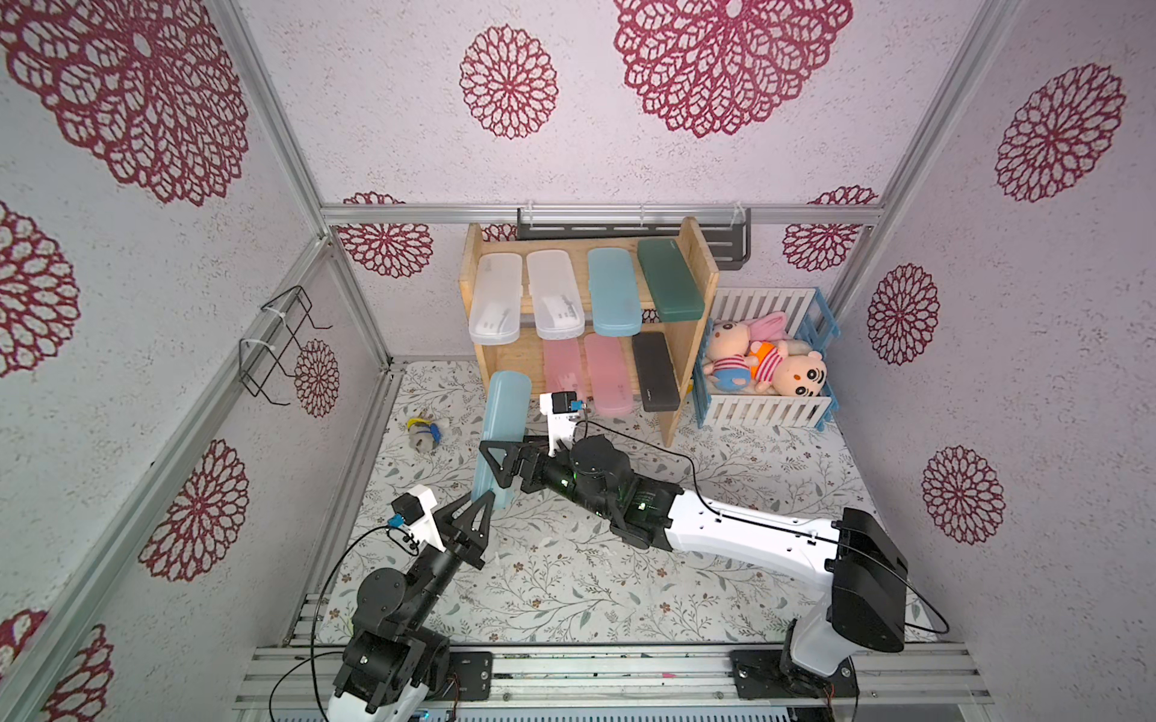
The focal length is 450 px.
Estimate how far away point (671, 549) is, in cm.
56.2
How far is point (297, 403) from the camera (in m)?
0.91
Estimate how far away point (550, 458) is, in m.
0.63
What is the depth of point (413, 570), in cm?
61.8
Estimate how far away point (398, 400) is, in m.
1.16
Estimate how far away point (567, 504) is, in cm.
96.4
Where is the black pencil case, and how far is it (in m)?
(657, 378), 0.896 m
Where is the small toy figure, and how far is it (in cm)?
(424, 436), 101.8 cm
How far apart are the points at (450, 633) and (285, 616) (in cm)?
33.9
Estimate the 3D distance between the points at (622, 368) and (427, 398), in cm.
54.0
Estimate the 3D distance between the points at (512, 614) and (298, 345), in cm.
64.6
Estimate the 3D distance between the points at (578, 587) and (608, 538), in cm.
11.5
